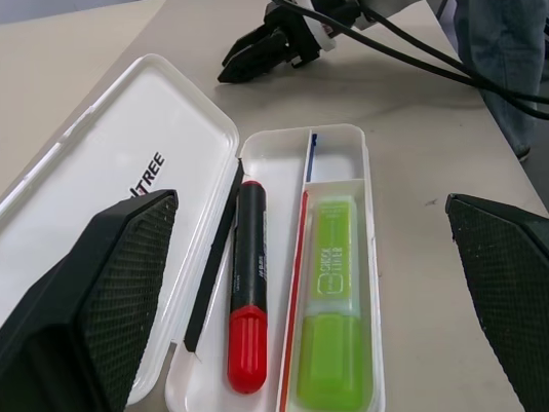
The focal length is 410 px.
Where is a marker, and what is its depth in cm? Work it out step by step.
Pixel: (248, 319)
Opposite edges: (232, 286), (266, 287)
Span in pixels = sqrt((266 - 232)^2 + (287 - 286)^2) = 34 px
Real span: about 1.7 cm
Depth = focal length * real span / span in pixels = 410 * 1.7 / 34 = 20.5 cm
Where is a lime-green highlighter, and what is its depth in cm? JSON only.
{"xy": [330, 366], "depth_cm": 16.9}
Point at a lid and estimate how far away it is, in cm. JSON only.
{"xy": [153, 134], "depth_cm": 23.3}
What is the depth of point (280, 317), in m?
0.20
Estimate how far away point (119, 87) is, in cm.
22.1
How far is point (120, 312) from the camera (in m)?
0.07
